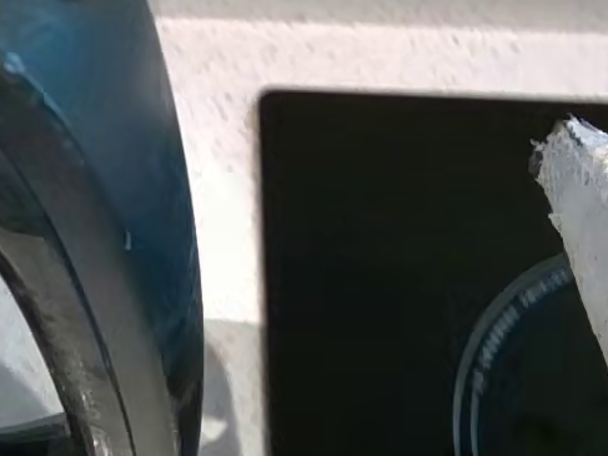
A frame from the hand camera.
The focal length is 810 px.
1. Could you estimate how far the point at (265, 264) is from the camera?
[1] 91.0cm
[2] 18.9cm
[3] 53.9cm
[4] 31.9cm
[4]
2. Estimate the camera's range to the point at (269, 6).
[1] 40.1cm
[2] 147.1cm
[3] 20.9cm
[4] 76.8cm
[1]
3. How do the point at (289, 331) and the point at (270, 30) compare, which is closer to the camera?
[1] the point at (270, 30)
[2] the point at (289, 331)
[2]
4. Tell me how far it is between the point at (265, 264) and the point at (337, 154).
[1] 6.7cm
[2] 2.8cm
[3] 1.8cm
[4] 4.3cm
[1]
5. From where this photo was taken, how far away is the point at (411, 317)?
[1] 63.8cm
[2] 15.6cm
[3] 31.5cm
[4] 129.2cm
[3]
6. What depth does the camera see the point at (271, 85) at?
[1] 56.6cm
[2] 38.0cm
[2]
